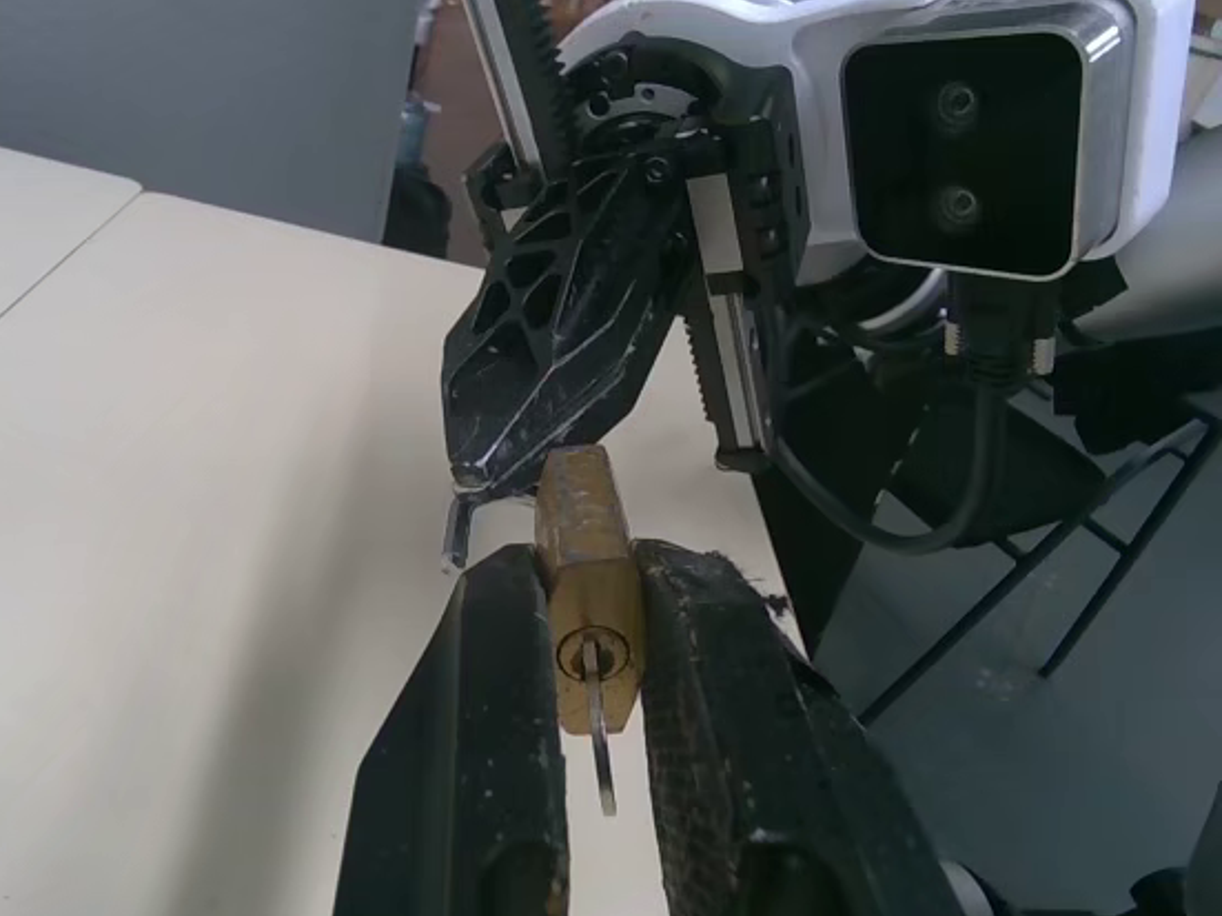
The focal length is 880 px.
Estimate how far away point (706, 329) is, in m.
0.16
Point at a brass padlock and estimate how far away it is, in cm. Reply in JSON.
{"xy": [588, 588], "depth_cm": 9.3}
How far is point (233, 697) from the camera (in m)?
0.27
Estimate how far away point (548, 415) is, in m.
0.12
